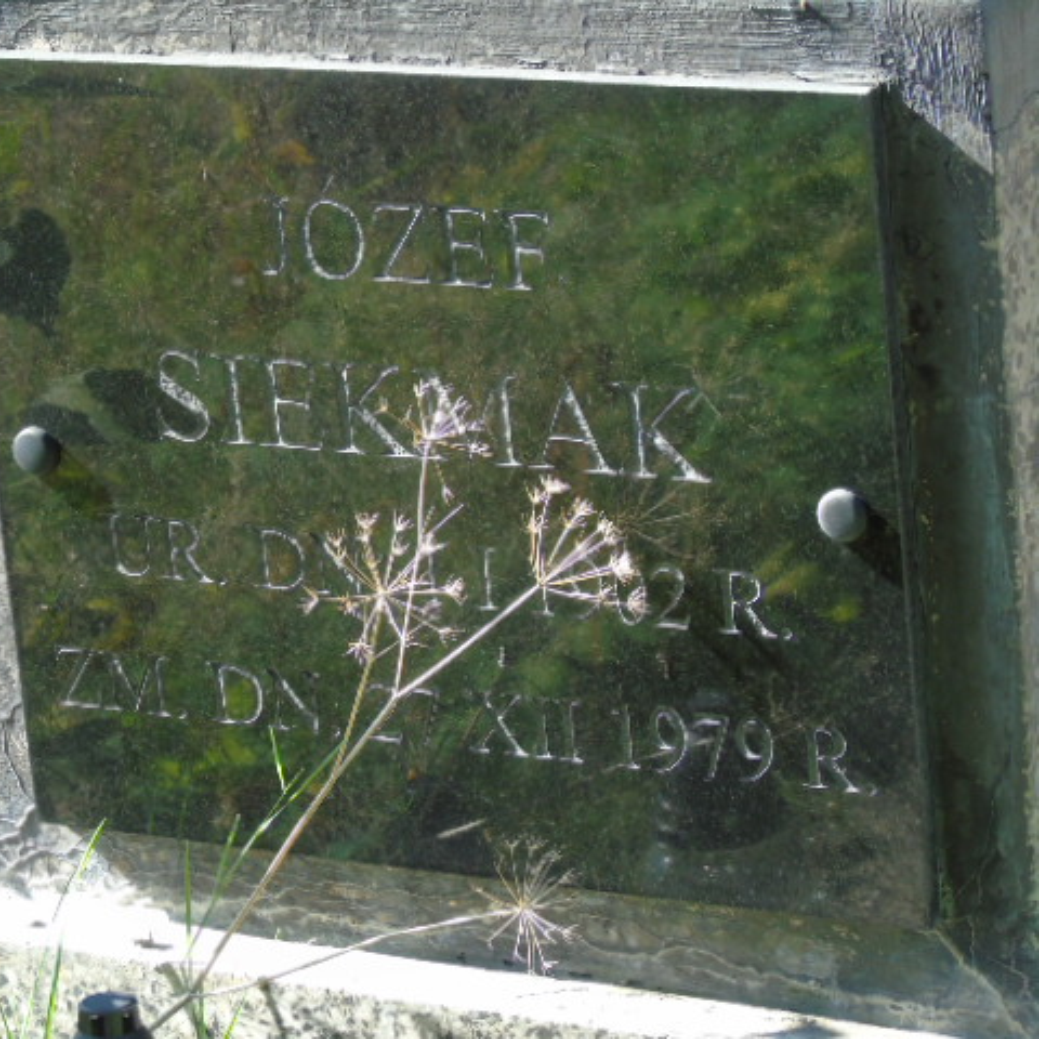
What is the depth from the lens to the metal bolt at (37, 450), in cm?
282.5
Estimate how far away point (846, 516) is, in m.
2.591
